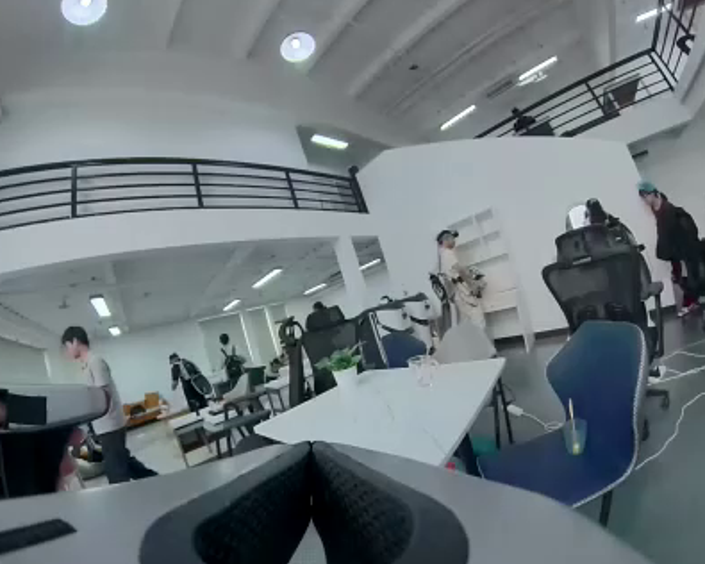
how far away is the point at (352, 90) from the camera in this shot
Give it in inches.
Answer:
216.4 in.
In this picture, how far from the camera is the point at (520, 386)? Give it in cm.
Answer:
It's roughly 220.3 cm from the lens.
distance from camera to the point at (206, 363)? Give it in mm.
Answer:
Approximately 6217 mm.
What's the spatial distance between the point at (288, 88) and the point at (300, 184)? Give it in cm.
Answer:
roughly 212.7 cm
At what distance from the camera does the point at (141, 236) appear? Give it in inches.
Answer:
It's 91.6 in away.
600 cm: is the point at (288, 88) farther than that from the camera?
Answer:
No
